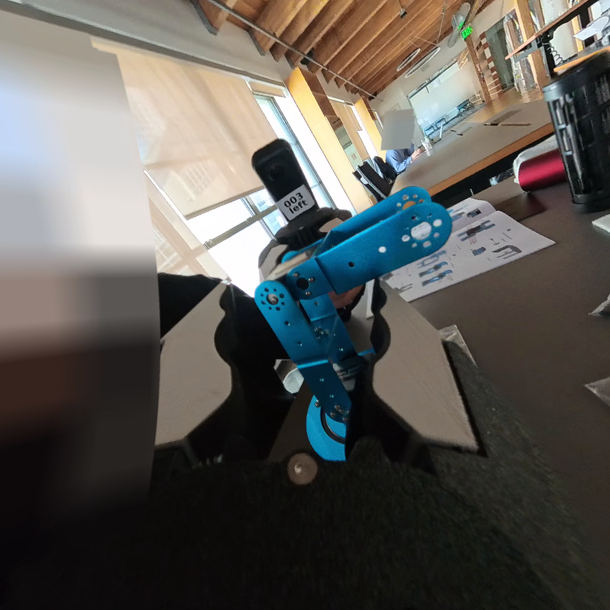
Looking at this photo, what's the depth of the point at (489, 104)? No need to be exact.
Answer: The distance between the camera and the point at (489, 104) comes out to 494 cm.
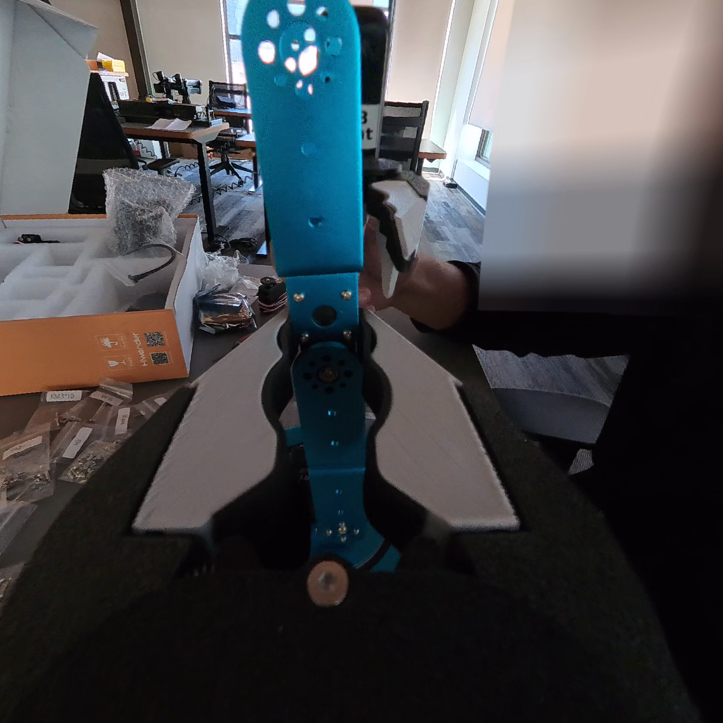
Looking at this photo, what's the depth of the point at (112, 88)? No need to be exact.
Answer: The distance between the camera and the point at (112, 88) comes out to 358 cm.
